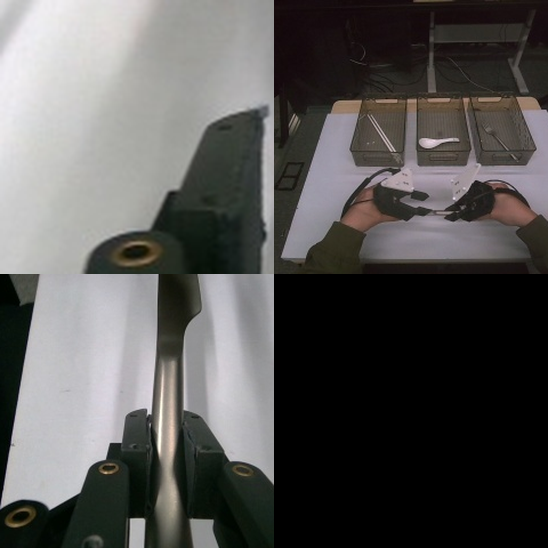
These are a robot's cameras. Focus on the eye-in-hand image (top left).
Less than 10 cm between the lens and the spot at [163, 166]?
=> no
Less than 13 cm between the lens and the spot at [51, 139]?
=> no
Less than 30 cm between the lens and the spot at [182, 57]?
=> yes
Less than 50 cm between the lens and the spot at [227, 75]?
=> yes
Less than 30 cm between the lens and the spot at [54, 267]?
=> yes
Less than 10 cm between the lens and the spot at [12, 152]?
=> no
